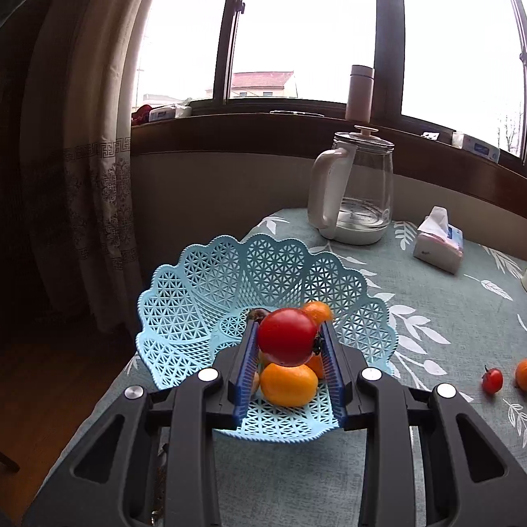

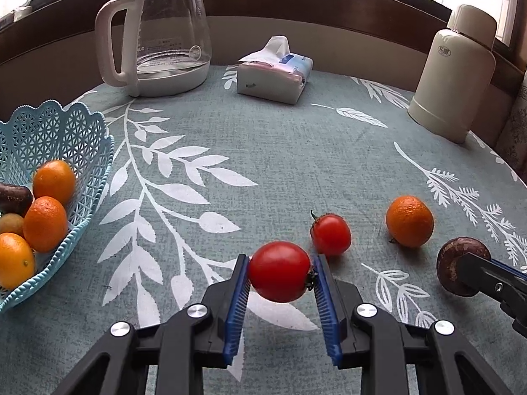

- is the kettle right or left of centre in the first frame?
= right
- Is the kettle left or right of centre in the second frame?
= left
